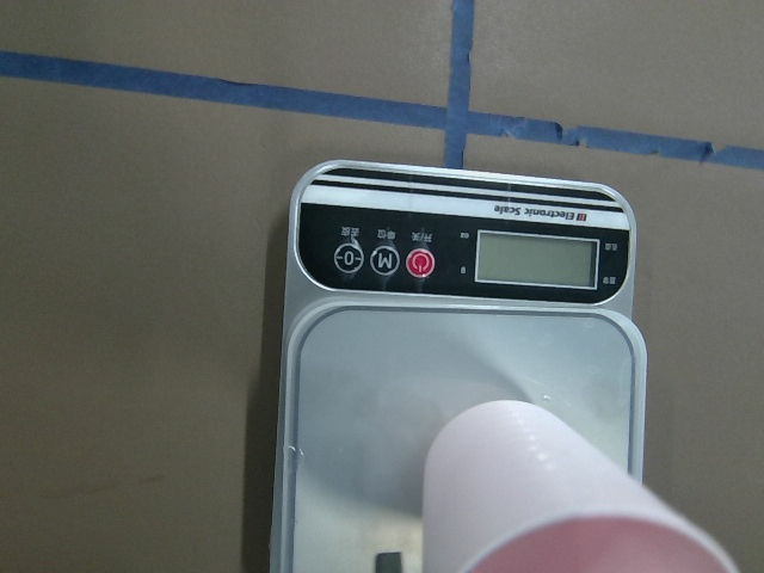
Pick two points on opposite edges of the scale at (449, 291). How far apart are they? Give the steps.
True size ≈ 14.6 cm
Edges: (282, 365), (643, 385)
Size in pixels = √((643 − 282)² + (385 − 365)²) = 362 px
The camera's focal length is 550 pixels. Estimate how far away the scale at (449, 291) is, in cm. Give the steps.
Depth = focal length × true size ÷ size in pixels = 550 × 14.6 ÷ 362 = 22.2 cm
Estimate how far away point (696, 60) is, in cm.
26.6
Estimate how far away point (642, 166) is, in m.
0.262
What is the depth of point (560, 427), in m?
0.201
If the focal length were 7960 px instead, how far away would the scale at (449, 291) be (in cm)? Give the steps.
Depth = focal length × true size ÷ size in pixels = 7960 × 14.6 ÷ 362 = 321.0 cm
